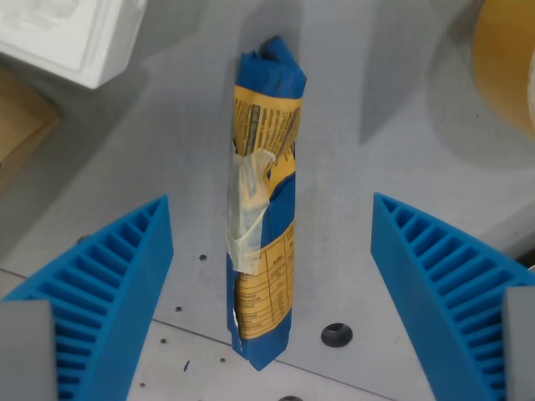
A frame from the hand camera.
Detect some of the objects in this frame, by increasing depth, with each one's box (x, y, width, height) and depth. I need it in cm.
- white plastic container: [0, 0, 146, 89]; 16.6 cm
- blue and yellow wrapper: [227, 37, 80, 333]; 18.5 cm
- yellow tape roll: [473, 0, 62, 137]; 18.9 cm
- brown cardboard box: [0, 67, 59, 123]; 19.6 cm

